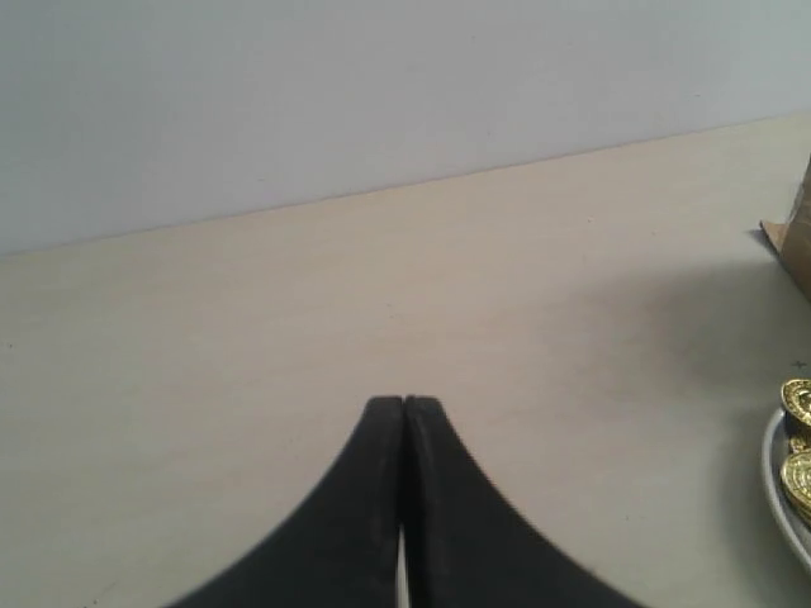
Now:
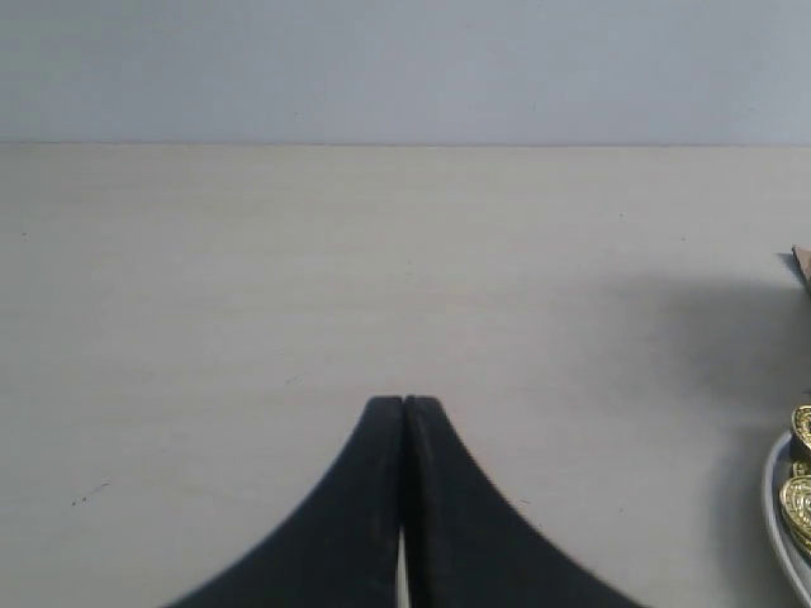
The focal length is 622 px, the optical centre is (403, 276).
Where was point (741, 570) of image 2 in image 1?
[755, 557]
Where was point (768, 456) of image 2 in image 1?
[764, 437]
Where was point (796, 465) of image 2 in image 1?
[793, 441]
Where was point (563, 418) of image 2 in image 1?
[559, 433]
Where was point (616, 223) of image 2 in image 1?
[586, 229]
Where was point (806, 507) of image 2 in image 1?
[808, 482]
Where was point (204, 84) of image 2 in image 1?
[168, 165]
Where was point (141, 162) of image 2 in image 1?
[118, 251]
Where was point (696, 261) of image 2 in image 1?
[669, 253]
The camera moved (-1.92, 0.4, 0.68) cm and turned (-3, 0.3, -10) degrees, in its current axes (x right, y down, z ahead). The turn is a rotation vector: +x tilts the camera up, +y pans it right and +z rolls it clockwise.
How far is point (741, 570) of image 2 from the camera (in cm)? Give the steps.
Same point in image 1: (755, 557)
Lens distortion: small
With the camera's turn undone = (755, 557) rotated by (3, -0.3, 10) degrees = (692, 573)
Disparity in x = 692 - 741 = -49 px
Pixels from centre = 692 - 403 = 289 px
Depth = (focal length * move right - pixels from centre * move ahead) / disparity = (622 * (-1.92) - 289 * 0.68) / (-49) = (-1194.24 - 196.52) / (-49) = -1390.76 / (-49) = 28.4 cm
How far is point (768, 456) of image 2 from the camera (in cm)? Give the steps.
Same point in image 1: (764, 437)
Lens distortion: small
With the camera's turn undone = (764, 437) rotated by (3, -0.3, 10) degrees = (724, 461)
Disparity in x = 724 - 768 = -44 px
Pixels from centre = 724 - 403 = 321 px
Depth = (focal length * move right - pixels from centre * move ahead) / disparity = (622 * (-1.92) - 321 * 0.68) / (-44) = (-1194.24 - 218.28) / (-44) = -1412.52 / (-44) = 32.1 cm
